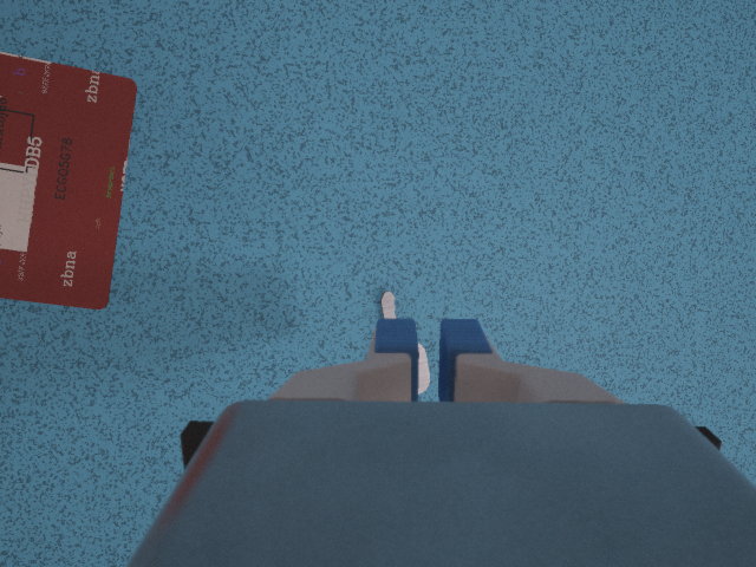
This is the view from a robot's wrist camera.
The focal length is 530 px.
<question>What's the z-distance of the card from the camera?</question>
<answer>Close to 19.1cm.</answer>
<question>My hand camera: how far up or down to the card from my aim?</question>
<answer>Should be 4.5cm up.</answer>
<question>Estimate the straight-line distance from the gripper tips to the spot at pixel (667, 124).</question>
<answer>Close to 17.5cm.</answer>
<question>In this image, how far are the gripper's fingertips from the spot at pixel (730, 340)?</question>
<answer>It's 18.7cm.</answer>
